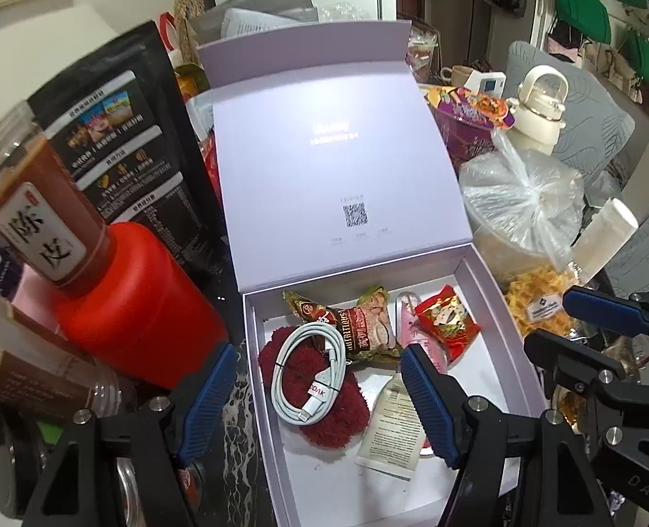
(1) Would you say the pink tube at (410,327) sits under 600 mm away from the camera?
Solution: Yes.
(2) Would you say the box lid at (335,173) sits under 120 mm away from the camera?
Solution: No.
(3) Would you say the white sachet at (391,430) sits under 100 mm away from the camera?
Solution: No.
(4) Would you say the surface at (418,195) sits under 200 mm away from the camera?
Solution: No.
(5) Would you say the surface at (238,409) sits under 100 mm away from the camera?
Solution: No.
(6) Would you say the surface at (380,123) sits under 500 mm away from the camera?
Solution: Yes.
